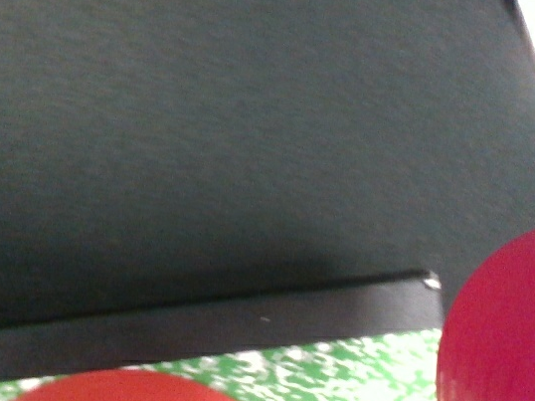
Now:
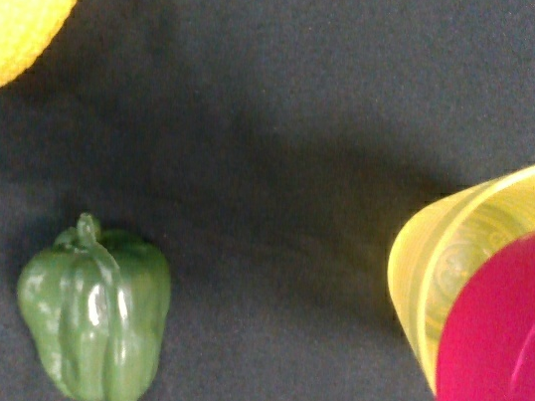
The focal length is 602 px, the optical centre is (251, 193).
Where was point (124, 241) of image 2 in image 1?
out of view
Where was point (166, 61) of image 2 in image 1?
out of view
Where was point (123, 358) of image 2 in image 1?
out of view
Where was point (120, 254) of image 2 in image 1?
out of view
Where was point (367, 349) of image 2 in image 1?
out of view
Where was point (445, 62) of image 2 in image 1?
out of view
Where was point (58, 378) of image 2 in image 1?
out of view
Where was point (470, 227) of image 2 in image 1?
out of view
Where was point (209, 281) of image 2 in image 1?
out of view
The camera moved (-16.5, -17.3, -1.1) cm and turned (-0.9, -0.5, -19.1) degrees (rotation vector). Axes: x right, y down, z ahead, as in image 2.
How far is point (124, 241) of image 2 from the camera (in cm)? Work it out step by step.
In image 1: out of view, so can't triangulate
Estimated depth ≈ 20.7 cm
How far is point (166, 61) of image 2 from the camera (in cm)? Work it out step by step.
In image 1: out of view, so can't triangulate
Estimated depth ≈ 23.0 cm
